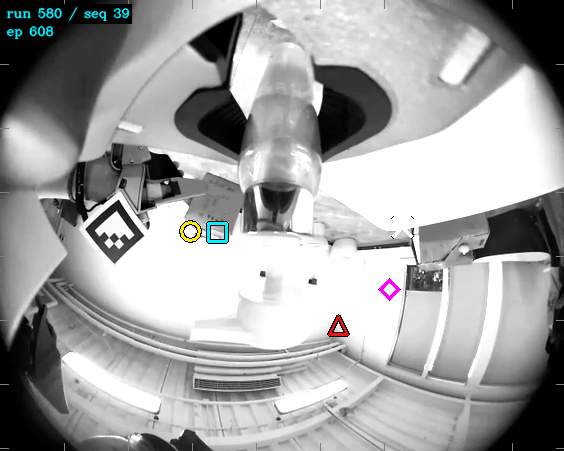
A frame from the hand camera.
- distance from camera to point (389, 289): 2.3 m
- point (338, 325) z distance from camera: 2.9 m
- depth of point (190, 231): 2.0 m
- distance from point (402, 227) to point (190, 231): 2.7 m
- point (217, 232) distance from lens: 1.6 m
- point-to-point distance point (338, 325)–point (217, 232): 3.7 m
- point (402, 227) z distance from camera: 0.6 m
